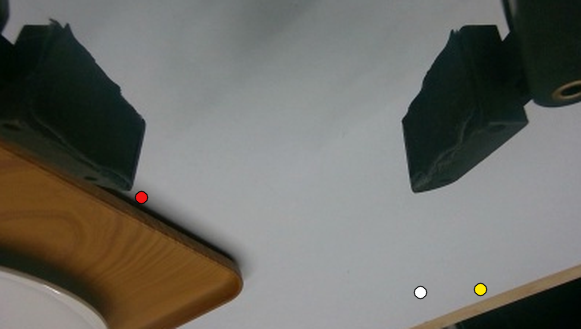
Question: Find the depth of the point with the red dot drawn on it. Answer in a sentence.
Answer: In camera coordinates, the point with the red dot drawn on it has a depth of 7.3 inches.

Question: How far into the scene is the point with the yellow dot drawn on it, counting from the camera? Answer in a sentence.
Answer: The camera is separated from the point with the yellow dot drawn on it by 12.7 inches.

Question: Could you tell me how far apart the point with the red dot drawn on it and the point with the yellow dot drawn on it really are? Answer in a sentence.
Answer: The distance separating the point with the red dot drawn on it and the point with the yellow dot drawn on it is roughly 13.0 inches.

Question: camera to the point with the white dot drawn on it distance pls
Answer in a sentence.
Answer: The distance between the lens and the point with the white dot drawn on it is 12.2 inches.

